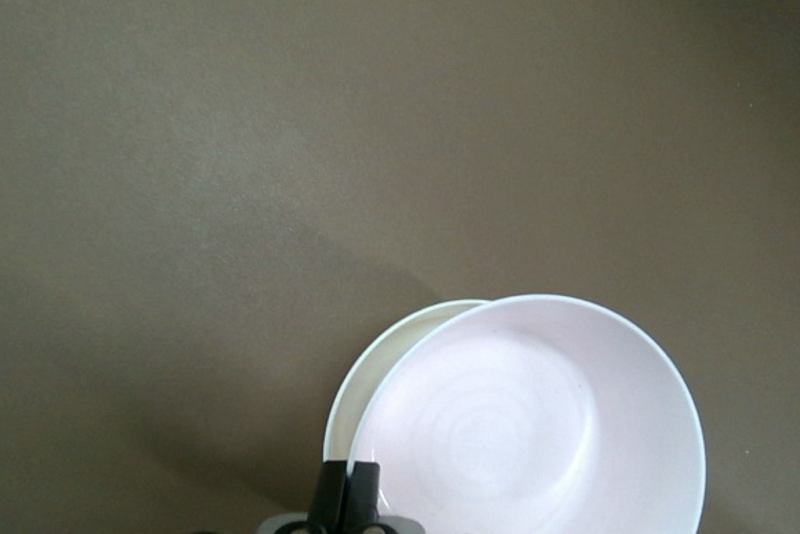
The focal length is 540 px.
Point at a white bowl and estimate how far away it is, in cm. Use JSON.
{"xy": [534, 429], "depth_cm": 21.2}
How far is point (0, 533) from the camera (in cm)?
20.7
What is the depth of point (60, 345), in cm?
21.2
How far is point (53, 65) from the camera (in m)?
0.211
